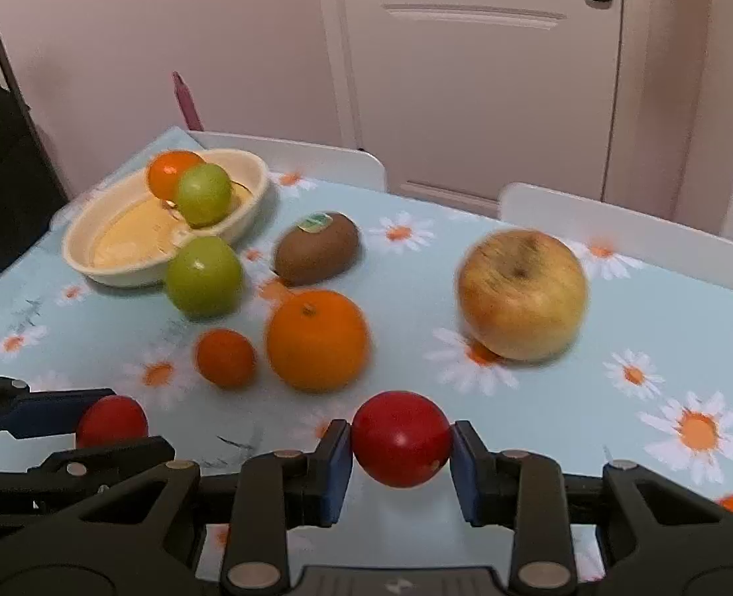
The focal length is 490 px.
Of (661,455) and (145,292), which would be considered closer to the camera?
(661,455)

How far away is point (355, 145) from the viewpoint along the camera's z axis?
153.6 centimetres

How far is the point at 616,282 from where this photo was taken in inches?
11.96

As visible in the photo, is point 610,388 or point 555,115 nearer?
point 610,388

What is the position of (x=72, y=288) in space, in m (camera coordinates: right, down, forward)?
(-0.267, -0.010, 0.391)

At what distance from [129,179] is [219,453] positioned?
0.345 meters

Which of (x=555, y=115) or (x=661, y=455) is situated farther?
(x=555, y=115)

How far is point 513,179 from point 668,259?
1.064m

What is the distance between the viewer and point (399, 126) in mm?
1401

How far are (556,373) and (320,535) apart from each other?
0.154 m

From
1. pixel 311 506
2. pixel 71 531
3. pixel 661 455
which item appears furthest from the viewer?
pixel 661 455

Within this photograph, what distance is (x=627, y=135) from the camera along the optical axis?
3.370 ft

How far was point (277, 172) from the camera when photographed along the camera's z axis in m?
0.476

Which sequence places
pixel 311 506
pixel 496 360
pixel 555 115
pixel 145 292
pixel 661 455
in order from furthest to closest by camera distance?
pixel 555 115
pixel 145 292
pixel 496 360
pixel 661 455
pixel 311 506

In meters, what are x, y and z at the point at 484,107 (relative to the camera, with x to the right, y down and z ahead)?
(0.304, -0.505, 1.211)

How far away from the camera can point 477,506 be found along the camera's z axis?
9.4 centimetres

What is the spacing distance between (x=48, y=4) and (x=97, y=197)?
56.9cm

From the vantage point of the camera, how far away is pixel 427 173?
146.1cm

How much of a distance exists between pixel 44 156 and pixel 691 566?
79.8 cm

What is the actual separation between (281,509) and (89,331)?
13.09 inches

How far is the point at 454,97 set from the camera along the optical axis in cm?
124.1

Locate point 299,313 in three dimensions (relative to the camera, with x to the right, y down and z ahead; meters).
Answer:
(-0.035, 0.008, 0.259)

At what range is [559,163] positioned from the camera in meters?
1.188
